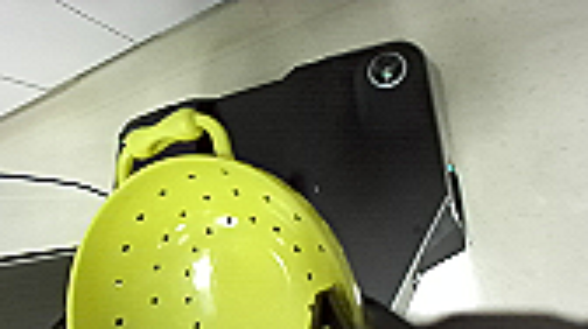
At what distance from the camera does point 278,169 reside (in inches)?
20.92

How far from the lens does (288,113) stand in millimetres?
509

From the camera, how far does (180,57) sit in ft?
3.340

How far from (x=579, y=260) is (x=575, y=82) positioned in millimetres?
331

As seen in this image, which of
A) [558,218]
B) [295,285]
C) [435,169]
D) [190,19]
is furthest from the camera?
[190,19]

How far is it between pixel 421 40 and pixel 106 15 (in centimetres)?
80.9

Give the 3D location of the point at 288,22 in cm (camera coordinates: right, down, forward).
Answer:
(-1.2, -38.5, 85.8)

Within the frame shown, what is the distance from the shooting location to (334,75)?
48.6 cm

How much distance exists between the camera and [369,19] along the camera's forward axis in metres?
0.766

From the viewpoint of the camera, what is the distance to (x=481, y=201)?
63.2 cm

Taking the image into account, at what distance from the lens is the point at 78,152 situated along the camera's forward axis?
121.1 centimetres

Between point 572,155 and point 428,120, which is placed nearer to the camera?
point 428,120

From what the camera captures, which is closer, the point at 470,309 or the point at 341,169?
the point at 341,169

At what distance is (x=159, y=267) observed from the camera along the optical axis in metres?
0.154

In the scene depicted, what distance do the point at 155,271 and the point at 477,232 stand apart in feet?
2.136

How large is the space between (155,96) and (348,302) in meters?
1.083

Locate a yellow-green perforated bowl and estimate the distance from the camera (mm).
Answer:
(204, 257), 158 mm

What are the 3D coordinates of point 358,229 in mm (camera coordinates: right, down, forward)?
(89, 89, 432)
